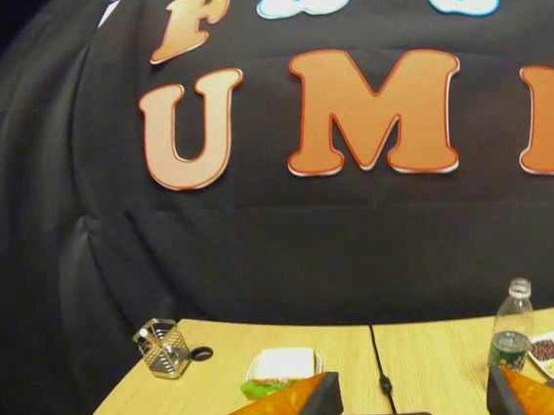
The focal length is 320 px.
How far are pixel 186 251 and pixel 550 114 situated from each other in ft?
3.070

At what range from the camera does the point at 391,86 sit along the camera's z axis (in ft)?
1.828

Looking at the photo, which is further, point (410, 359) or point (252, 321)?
point (252, 321)

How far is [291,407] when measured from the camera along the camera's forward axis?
4.04 inches

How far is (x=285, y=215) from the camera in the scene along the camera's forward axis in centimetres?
68.0

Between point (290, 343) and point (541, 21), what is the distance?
1.033 meters

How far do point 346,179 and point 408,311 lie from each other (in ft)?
1.210

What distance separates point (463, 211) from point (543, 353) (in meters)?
0.368

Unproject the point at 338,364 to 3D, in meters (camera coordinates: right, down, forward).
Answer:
(0.094, 0.337, 0.521)

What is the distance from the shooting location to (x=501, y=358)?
305 millimetres

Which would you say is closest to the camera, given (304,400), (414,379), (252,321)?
(304,400)

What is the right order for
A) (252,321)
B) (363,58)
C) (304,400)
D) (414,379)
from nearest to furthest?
(304,400)
(414,379)
(363,58)
(252,321)

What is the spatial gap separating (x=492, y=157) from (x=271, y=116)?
0.472 metres

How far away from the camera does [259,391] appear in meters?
0.437

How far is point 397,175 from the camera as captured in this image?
58.0cm

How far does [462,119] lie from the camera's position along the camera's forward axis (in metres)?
0.517

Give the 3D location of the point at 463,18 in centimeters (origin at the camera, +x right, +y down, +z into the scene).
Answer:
(34.1, -50.0, 48.6)

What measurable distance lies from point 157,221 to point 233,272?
0.264 metres

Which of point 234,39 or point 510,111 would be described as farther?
point 234,39

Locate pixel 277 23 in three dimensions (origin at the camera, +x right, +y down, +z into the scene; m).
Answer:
(-0.051, -0.485, 0.630)

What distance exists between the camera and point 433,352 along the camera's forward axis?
1.601 feet

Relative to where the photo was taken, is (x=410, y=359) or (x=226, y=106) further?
(x=226, y=106)

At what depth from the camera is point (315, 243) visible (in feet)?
2.198
